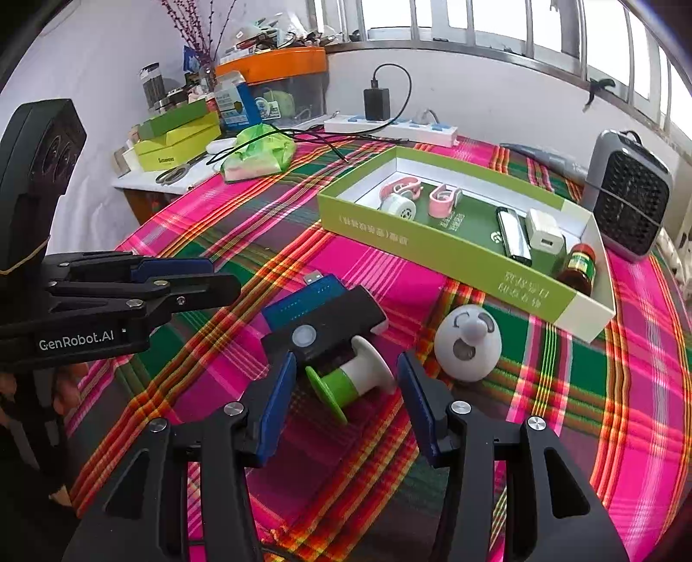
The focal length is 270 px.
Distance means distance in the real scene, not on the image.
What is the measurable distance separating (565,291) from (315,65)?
697 mm

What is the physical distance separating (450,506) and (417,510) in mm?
67

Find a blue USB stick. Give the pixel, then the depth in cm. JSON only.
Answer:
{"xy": [303, 303], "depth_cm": 15.5}

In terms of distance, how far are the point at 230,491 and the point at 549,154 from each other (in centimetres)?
55.4

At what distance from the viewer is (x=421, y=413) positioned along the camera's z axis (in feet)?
0.260

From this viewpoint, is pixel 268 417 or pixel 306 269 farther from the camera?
pixel 306 269

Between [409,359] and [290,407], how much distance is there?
0.068 meters

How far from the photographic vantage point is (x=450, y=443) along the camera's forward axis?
2.57 inches

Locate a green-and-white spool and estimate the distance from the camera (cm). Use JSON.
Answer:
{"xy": [350, 381], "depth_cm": 11.2}

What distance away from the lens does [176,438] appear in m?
0.061

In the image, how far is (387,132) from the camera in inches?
16.06

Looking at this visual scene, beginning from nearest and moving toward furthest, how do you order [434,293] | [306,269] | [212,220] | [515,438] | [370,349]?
[515,438]
[370,349]
[434,293]
[306,269]
[212,220]

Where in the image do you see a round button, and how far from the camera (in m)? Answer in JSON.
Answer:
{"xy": [304, 336], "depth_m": 0.133}

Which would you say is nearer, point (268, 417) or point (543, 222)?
point (268, 417)

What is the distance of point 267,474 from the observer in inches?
4.05

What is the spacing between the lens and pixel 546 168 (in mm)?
336

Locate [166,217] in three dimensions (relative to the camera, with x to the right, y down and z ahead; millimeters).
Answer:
(-243, -99, 296)

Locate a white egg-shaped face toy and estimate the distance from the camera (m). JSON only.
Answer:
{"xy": [467, 346], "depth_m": 0.121}

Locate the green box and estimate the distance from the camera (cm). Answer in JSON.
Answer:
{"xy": [454, 260], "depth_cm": 16.3}

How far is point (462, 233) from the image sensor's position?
20.8cm

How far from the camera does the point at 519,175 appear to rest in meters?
0.304

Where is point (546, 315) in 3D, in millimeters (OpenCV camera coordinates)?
(135, 17, 140)

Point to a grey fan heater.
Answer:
(629,195)
